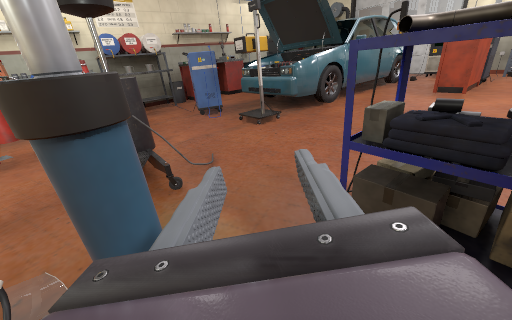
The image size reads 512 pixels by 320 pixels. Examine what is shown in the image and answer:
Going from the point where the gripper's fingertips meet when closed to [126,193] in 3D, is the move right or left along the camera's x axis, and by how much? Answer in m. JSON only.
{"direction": "left", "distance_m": 0.122}

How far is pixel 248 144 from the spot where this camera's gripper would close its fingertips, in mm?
2229

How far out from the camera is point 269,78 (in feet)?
12.663

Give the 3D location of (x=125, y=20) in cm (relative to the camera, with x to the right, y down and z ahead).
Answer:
(-280.2, -299.5, 481.9)

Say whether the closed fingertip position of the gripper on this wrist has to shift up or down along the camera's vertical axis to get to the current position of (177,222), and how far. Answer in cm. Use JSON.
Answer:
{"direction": "down", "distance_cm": 2.2}

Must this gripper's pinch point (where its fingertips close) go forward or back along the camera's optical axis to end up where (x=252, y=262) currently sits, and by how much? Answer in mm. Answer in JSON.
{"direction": "back", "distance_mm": 123}

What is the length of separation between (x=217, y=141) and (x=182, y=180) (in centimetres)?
90.6

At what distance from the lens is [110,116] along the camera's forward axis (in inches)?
7.09

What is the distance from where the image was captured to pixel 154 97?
17.546 feet

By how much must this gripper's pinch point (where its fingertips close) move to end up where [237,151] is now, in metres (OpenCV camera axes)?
(-0.188, -0.095, 2.062)

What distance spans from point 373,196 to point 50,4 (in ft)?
3.371

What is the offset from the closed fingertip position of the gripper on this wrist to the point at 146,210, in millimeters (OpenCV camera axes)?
(-115, 42, 44)

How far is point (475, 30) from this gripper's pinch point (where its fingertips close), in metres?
0.714

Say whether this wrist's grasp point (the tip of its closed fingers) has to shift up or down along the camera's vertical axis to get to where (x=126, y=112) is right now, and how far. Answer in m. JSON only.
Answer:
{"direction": "up", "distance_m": 0.052}

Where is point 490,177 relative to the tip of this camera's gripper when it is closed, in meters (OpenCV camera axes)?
(0.631, 0.038, 0.421)

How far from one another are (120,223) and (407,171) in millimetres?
1109

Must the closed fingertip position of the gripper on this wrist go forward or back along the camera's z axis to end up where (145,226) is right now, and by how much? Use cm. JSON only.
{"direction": "forward", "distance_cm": 4.2}

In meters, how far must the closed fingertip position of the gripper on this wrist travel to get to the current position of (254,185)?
1.434

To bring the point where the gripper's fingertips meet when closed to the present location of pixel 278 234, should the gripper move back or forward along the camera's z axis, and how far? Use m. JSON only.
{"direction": "back", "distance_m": 0.114}

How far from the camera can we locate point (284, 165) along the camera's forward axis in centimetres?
186.1
